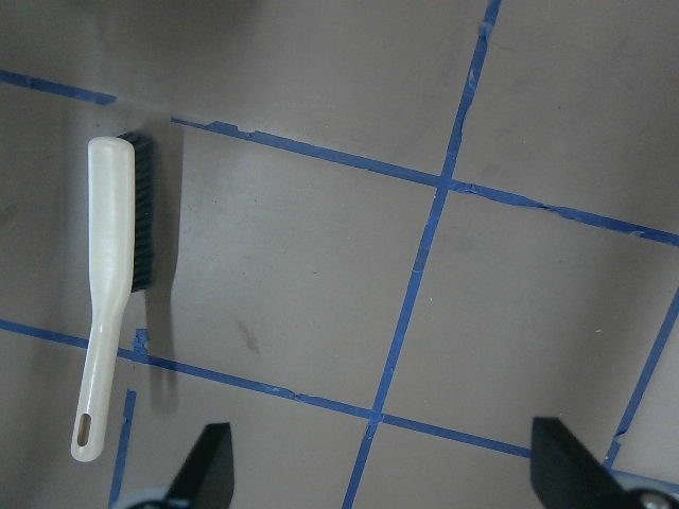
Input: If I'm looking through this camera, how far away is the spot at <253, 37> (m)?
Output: 0.424
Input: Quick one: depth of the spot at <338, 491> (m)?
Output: 0.521
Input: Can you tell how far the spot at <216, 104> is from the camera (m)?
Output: 0.438
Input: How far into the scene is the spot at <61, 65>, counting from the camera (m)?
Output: 0.435
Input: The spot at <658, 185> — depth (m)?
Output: 0.437
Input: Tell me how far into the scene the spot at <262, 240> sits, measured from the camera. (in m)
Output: 0.465
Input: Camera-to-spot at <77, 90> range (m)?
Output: 0.440
